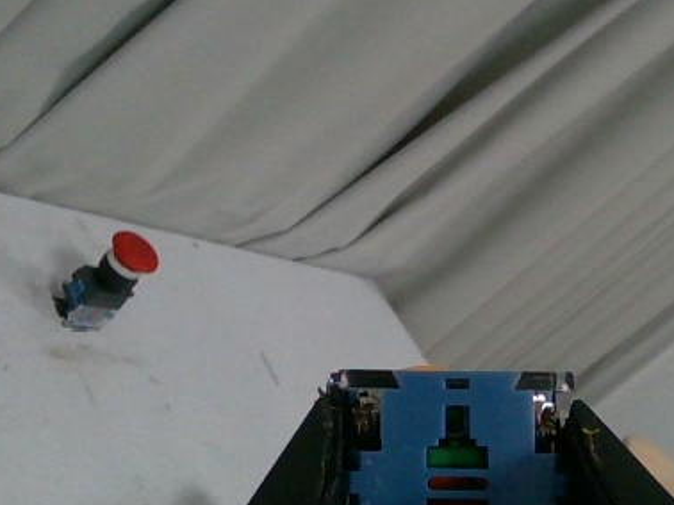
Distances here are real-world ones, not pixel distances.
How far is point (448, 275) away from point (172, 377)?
52.7 centimetres

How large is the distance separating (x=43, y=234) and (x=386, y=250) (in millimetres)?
446

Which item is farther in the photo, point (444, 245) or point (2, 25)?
point (444, 245)

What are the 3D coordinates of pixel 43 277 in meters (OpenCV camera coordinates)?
(-0.218, 0.019, 0.542)

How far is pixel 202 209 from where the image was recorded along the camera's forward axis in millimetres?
699

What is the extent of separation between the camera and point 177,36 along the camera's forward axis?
49.0cm

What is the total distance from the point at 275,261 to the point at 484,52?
36.5 cm

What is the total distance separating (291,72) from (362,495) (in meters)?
0.538

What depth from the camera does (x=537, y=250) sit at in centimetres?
96.3

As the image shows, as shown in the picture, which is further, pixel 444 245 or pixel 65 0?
pixel 444 245

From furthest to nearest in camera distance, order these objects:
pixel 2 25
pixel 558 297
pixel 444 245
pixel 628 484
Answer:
pixel 558 297
pixel 444 245
pixel 2 25
pixel 628 484

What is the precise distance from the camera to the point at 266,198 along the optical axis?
0.721 metres

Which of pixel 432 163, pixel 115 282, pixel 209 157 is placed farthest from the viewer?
pixel 432 163

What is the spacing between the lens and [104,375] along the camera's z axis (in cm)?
51.8

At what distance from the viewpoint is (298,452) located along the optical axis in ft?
0.274

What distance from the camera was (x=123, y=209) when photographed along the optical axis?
2.143 feet

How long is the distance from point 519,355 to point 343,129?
27.30 inches

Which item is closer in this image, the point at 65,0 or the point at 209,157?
the point at 65,0

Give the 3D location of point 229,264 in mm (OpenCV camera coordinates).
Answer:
(-118, 14, 793)

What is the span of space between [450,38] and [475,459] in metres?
0.591

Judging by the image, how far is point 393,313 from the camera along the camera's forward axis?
1.031 metres

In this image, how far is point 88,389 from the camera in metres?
0.497

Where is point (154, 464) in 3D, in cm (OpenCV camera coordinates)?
(-12.5, 14.6, 49.5)
